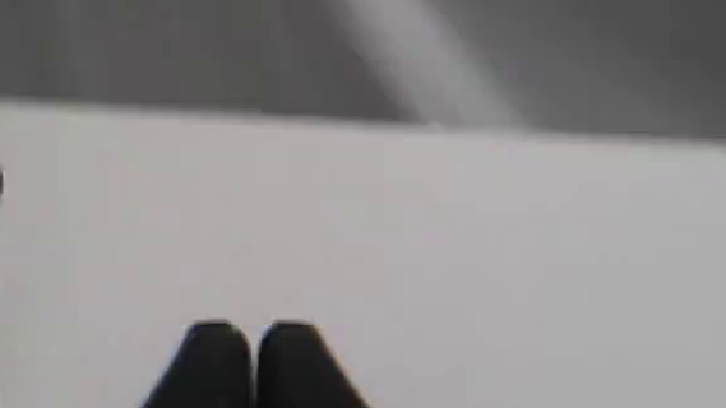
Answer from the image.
**depth from camera for pixel [213, 214]
Reply in plain English.**
Estimated at 0.65 m.

**depth from camera for pixel [331, 75]
Reply in plain English.**
Estimated at 1.51 m.

**depth from camera for pixel [479, 175]
Reply in plain English.**
Estimated at 0.70 m.

**depth from camera for pixel [109, 27]
Reply in plain English.**
Estimated at 1.52 m.

**depth from camera for pixel [37, 1]
Reply in plain English.**
Estimated at 1.51 m.

**depth from camera for pixel [507, 235]
Reply in plain English.**
Estimated at 0.64 m.

**Give the depth of pixel [712, 89] relative to the camera. Reply in plain English.**
That's 1.53 m.

